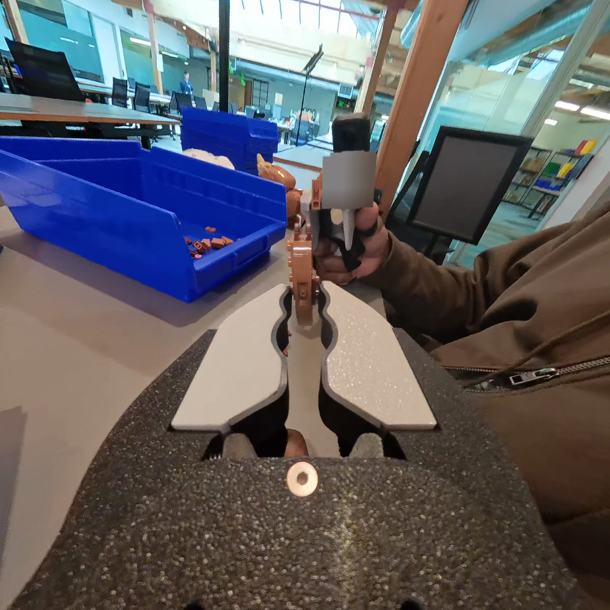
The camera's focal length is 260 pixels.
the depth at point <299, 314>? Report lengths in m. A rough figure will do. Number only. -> 0.13
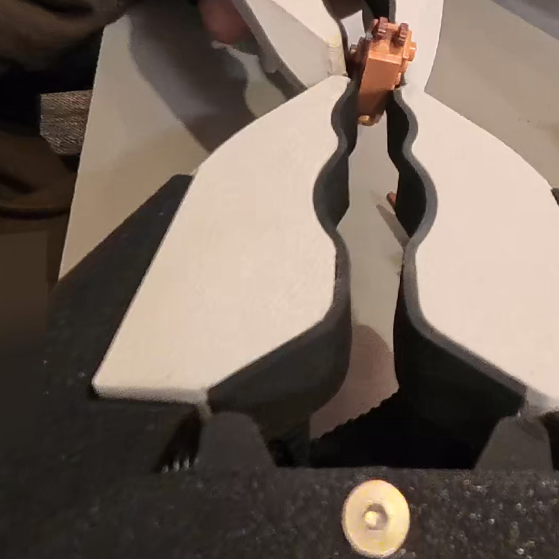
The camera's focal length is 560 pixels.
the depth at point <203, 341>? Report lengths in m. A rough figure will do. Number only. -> 0.08
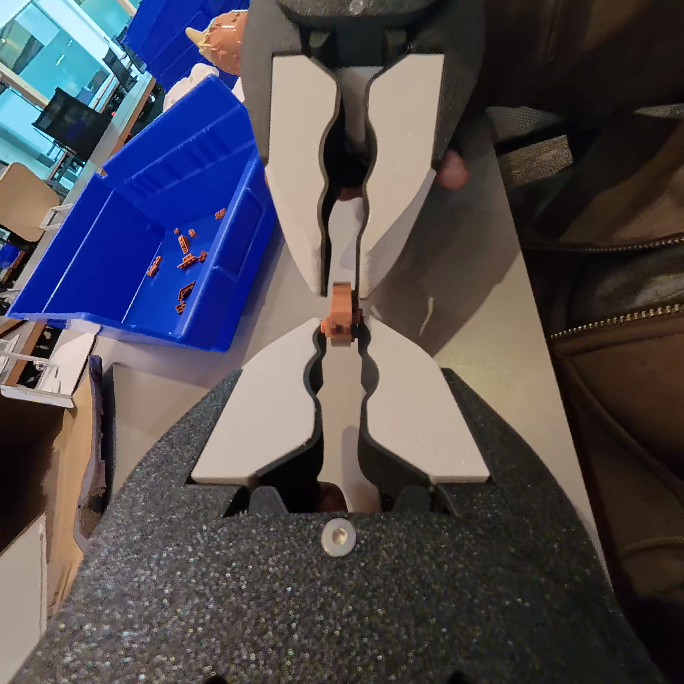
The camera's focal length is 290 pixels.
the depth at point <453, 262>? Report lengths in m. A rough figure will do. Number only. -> 0.17
